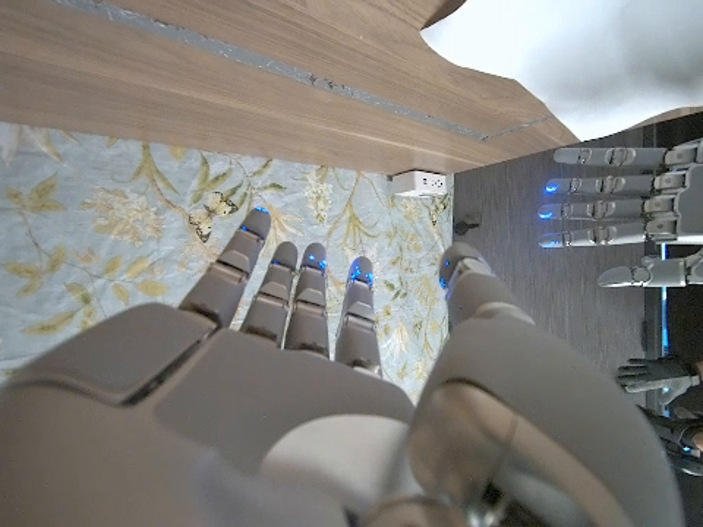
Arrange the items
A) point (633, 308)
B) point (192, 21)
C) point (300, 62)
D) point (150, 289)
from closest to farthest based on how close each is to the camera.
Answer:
point (192, 21), point (300, 62), point (150, 289), point (633, 308)

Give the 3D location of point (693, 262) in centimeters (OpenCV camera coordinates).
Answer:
(29.4, 0.0, 29.1)

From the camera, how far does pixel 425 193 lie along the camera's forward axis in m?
0.838

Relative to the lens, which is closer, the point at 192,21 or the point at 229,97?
the point at 192,21

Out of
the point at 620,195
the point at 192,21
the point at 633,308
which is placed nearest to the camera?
the point at 192,21

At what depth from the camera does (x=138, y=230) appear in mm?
455

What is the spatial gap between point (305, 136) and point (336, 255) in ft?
0.877

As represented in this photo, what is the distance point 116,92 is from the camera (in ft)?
1.081

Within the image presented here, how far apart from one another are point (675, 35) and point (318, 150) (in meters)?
0.433

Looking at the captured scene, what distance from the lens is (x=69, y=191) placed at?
404 millimetres

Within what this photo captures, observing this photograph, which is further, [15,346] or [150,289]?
[150,289]

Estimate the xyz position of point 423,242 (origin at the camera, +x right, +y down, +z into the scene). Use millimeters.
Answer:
(205, -54, 942)

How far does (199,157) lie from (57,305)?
26.5cm

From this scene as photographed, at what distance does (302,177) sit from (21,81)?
1.332 feet

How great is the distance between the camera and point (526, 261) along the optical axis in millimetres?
1882

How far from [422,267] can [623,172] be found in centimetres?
61.0

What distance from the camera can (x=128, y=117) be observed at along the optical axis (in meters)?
0.383

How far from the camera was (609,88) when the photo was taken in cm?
33.8

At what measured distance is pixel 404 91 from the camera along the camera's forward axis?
385 mm

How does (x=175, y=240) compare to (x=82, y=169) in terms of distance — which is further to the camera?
(x=175, y=240)

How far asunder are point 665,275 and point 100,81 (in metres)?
0.543

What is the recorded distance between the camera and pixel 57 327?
39.6cm

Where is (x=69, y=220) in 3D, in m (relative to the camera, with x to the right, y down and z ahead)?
(-0.355, -0.050, 0.404)
